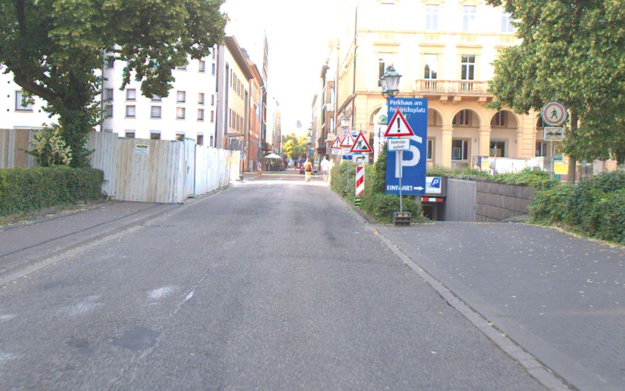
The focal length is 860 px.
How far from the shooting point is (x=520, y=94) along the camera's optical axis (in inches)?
1424

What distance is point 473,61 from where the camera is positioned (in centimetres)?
7374

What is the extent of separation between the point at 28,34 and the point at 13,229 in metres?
11.0

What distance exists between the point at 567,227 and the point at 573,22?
1749cm

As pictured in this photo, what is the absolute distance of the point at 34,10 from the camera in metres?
25.9

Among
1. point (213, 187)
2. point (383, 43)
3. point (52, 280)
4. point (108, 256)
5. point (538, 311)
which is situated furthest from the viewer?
point (383, 43)

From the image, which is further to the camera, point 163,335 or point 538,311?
point 538,311

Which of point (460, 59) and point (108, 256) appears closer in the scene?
point (108, 256)

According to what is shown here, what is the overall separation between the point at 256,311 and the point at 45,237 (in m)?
7.91

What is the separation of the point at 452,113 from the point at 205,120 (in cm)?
2127

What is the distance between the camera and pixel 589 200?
1927 cm

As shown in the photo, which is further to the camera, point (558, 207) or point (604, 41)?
point (604, 41)

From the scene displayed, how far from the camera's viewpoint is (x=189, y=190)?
1285 inches

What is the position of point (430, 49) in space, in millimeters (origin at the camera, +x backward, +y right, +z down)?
(-73451, 10084, -11937)

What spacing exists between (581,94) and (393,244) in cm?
1872

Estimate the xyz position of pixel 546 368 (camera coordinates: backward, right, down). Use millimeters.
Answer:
(-6921, 1854, 1304)

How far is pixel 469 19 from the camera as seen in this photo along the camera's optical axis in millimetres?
73709

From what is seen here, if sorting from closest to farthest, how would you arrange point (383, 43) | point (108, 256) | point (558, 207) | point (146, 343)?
1. point (146, 343)
2. point (108, 256)
3. point (558, 207)
4. point (383, 43)

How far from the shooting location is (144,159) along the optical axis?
2833 centimetres

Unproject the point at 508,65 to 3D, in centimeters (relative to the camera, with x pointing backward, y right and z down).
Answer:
(-3679, 837, -528)

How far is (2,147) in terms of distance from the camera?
92.0 ft

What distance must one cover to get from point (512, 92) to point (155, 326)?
1260 inches

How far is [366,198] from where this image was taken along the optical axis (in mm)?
29092
